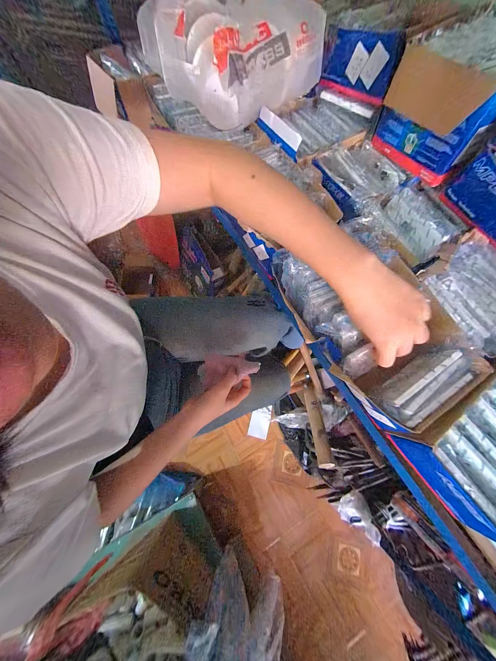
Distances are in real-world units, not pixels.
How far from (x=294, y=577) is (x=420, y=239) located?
126.0 centimetres

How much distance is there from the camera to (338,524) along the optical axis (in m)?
0.892

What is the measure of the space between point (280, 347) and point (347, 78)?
2.138 feet

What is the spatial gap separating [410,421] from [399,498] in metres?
0.612

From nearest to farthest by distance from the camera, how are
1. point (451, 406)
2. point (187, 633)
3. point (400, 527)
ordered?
point (451, 406), point (187, 633), point (400, 527)

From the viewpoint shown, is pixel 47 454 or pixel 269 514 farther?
pixel 269 514

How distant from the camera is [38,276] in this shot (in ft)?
0.596

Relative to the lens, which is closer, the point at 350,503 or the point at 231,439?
the point at 350,503

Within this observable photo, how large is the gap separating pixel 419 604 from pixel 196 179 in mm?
1217

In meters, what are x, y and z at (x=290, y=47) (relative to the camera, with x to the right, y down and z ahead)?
(0.070, -0.467, 0.349)

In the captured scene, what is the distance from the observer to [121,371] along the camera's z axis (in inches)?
10.70

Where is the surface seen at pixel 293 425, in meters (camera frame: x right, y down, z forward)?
(0.180, 0.375, 0.835)

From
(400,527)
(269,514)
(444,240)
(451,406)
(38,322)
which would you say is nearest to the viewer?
(38,322)

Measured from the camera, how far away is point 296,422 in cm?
82.7

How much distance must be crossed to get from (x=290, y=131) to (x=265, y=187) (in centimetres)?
25.2

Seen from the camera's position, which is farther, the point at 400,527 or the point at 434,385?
the point at 400,527

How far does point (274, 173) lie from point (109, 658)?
1014 millimetres

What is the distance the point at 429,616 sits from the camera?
0.616m

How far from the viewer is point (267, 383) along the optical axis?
26.12 inches

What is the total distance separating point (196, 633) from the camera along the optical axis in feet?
1.465

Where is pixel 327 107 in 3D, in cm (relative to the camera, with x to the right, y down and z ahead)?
(16.6, -46.6, 44.3)

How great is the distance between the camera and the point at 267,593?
0.754 m

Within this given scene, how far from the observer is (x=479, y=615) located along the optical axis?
464mm
